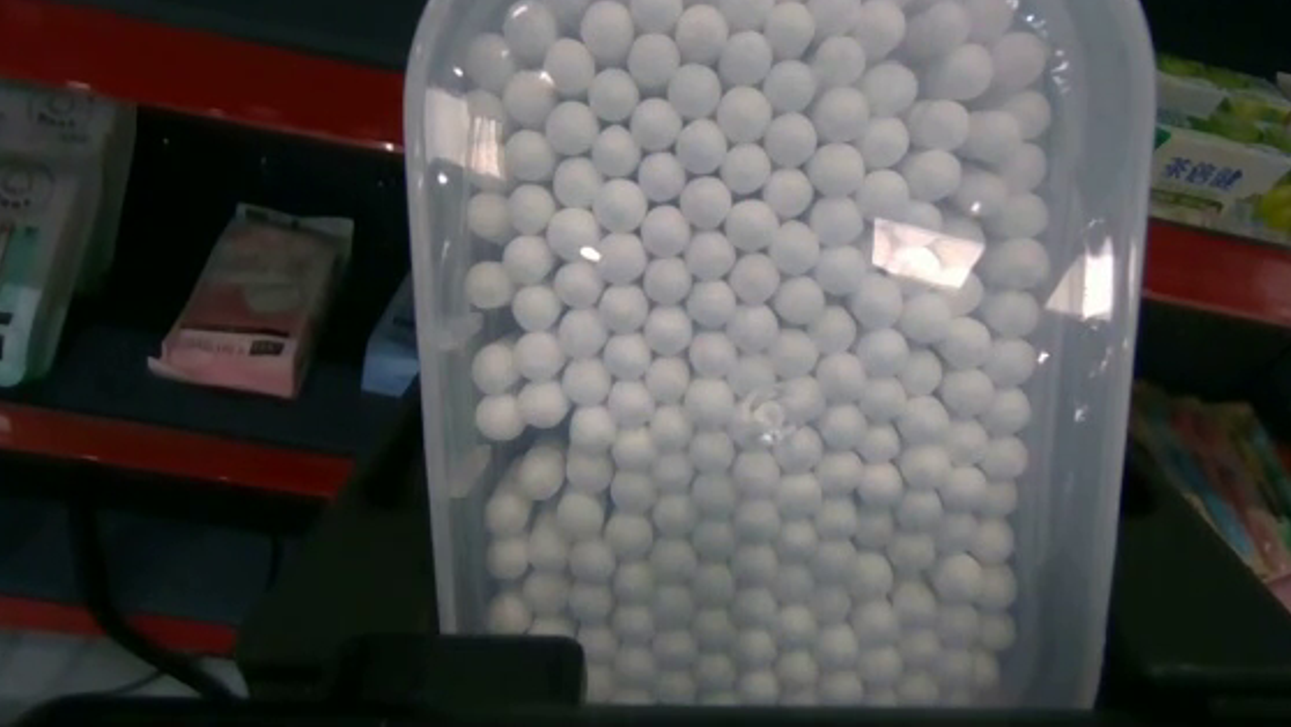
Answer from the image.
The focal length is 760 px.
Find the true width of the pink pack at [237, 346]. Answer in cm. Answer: 12.3
